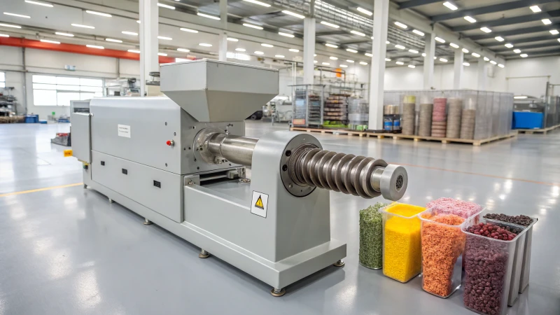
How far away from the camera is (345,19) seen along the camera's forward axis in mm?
13633

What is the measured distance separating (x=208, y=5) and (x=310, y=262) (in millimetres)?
13080

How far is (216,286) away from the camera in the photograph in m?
1.78

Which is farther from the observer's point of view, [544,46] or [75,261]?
[544,46]

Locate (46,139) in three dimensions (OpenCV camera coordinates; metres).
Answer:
(-5.80, -0.44, 8.67)

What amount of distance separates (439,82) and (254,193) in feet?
91.0

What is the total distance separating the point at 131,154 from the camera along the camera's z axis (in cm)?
281

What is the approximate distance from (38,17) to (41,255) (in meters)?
14.3

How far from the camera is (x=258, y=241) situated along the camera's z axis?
1.79m

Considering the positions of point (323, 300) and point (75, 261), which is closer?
point (323, 300)

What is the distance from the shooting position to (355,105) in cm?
1298

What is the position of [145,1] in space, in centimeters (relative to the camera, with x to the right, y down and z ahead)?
(-291, -338, 757)

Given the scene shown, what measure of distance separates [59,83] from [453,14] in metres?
18.9

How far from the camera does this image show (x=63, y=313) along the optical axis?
1.53m

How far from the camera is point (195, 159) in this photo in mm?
2338

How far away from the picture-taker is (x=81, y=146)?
3.67 meters

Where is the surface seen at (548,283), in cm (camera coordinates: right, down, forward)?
(142, 67, 184)

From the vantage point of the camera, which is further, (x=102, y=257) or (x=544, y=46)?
(x=544, y=46)

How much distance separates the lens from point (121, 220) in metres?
2.78

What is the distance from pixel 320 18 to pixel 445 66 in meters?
16.6

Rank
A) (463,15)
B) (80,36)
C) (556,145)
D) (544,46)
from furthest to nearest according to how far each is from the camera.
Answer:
(544,46) → (80,36) → (463,15) → (556,145)

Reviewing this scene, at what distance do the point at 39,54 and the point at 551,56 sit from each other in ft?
94.9

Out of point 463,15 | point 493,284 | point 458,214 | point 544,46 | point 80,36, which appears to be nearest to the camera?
point 493,284
